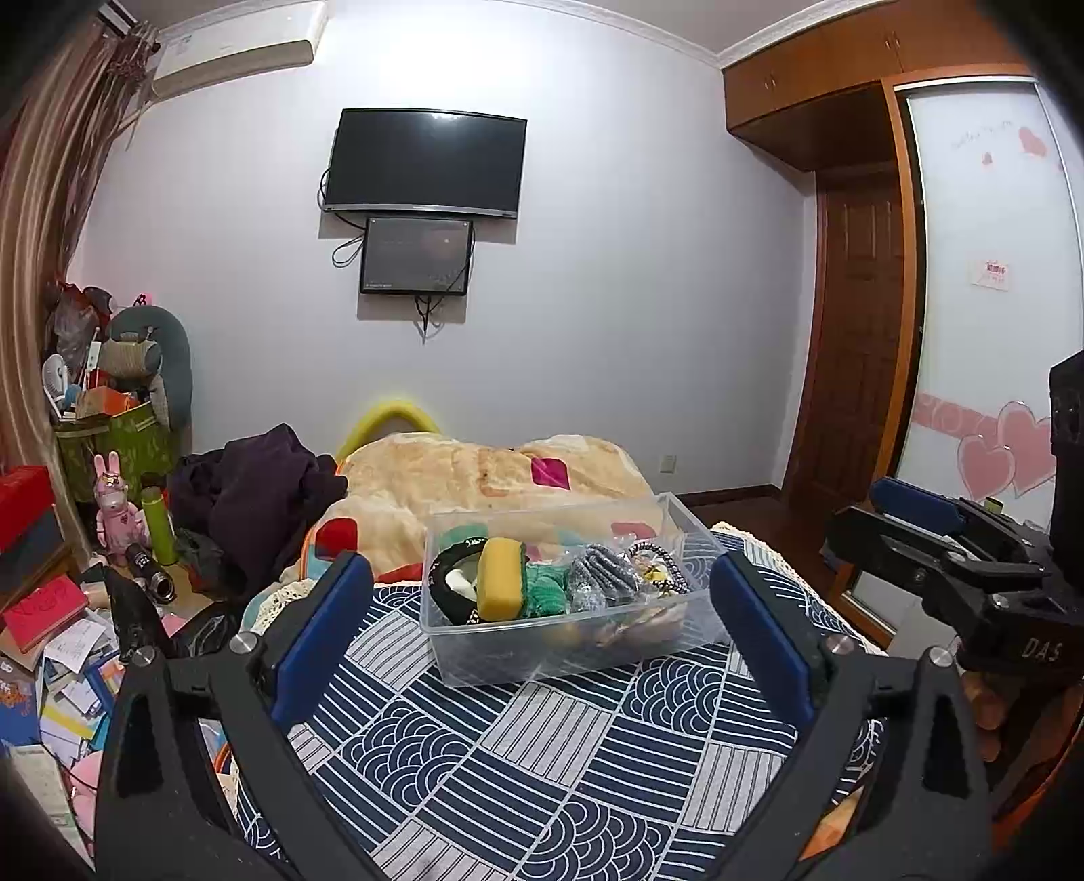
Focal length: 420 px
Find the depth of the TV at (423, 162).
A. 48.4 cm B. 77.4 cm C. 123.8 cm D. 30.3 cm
C.
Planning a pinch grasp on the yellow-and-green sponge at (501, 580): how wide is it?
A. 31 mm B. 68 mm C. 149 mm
A.
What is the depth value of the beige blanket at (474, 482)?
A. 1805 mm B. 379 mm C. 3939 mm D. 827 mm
D.
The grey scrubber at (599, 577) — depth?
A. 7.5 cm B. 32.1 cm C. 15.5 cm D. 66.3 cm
B.
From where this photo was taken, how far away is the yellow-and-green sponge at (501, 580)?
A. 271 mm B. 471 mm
A.
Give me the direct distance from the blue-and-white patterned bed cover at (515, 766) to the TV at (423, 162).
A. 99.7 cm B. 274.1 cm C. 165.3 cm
C.
